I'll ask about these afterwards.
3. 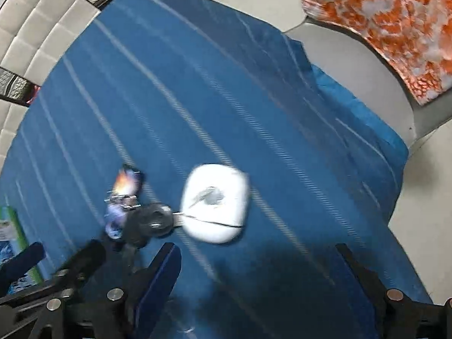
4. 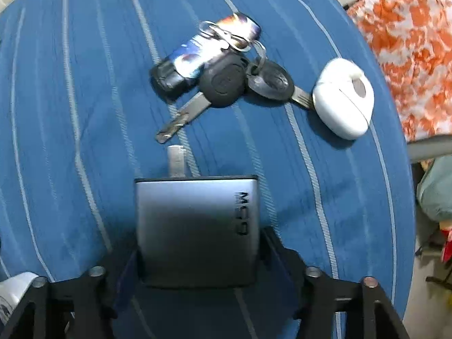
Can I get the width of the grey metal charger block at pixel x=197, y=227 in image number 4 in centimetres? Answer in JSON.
{"value_cm": 5.9}
